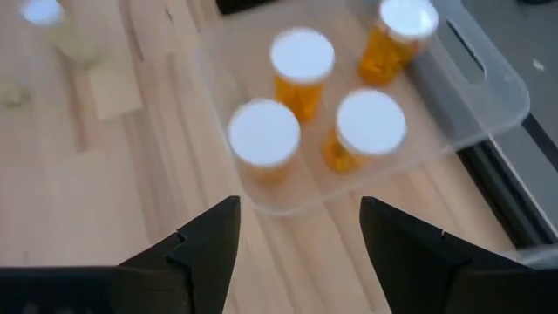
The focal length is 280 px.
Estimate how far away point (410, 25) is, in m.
0.21
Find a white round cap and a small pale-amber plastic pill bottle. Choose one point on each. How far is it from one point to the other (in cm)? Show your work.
White round cap: pixel (370, 116), depth: about 18.3 cm
Small pale-amber plastic pill bottle: pixel (301, 52), depth: about 19.7 cm
Gap in the image plane: about 6.4 cm
Depth gap = 19.7 - 18.3 = 1.4 cm
Total distance = sqrt(gap in the image plane^2 + depth gap^2) = sqrt(6.4^2 + 1.4^2) = 6.6 cm
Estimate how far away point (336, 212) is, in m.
0.23
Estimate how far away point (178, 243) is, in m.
0.07
